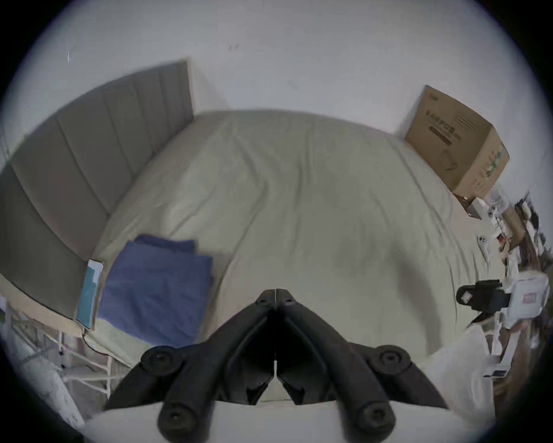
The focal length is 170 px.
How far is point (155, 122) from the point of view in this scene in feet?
1.55

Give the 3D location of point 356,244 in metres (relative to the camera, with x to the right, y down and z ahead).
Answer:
(0.174, 0.051, 0.335)

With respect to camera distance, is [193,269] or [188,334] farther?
[193,269]

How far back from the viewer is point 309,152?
21.79 inches

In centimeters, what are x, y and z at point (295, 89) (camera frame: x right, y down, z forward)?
(11.1, -76.0, 76.5)

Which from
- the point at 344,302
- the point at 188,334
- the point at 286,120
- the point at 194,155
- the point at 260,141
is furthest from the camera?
the point at 286,120

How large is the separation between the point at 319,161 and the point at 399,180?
33.6 cm

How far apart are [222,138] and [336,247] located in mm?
577

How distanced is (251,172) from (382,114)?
1.05 m

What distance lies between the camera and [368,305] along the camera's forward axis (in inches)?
9.97

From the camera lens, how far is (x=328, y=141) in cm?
63.3

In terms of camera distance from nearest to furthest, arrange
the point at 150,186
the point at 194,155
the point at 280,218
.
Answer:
the point at 280,218
the point at 150,186
the point at 194,155

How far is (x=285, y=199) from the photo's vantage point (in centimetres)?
40.1

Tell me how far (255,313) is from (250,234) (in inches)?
10.20

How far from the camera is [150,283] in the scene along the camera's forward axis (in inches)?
9.48

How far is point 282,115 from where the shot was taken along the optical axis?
81.5 cm

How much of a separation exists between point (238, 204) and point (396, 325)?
425mm

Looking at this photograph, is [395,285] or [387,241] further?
[387,241]

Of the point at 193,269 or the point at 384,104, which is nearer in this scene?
the point at 193,269

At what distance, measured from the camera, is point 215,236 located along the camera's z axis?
0.33 meters

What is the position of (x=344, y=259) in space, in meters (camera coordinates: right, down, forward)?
(0.135, 0.075, 0.312)

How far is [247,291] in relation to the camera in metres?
0.26

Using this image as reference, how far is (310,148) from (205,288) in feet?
1.82
